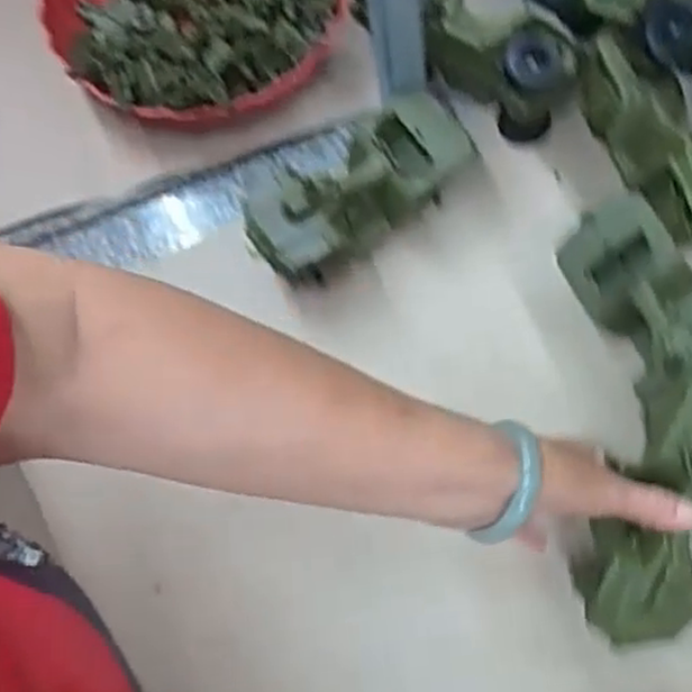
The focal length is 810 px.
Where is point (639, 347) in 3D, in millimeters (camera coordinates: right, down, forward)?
(225, 1, 599)

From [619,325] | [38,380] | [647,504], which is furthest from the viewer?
[619,325]

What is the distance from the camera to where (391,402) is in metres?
0.386

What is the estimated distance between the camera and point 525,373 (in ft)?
2.066

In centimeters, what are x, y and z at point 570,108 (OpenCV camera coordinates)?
(18.8, -19.7, 67.4)

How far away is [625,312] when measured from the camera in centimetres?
58.0

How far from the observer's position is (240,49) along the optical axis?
685mm

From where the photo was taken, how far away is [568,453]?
430 mm

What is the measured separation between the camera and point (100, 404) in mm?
334

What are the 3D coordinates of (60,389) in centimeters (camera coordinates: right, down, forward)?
(-10.5, 1.8, 32.7)

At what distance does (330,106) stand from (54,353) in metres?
0.448

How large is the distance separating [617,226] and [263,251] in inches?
10.14

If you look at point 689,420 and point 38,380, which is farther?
point 689,420

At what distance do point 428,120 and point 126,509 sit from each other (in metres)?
0.360

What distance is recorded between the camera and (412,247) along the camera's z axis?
65.2 cm

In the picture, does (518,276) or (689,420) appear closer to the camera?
(689,420)

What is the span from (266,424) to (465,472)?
0.332 feet

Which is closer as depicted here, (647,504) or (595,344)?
(647,504)

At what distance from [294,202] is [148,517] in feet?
0.797

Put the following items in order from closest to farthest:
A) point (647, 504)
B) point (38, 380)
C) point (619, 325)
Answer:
point (38, 380)
point (647, 504)
point (619, 325)

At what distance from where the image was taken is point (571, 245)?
59.0 cm

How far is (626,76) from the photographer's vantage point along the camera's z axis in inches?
24.29

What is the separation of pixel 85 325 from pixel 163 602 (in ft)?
1.039
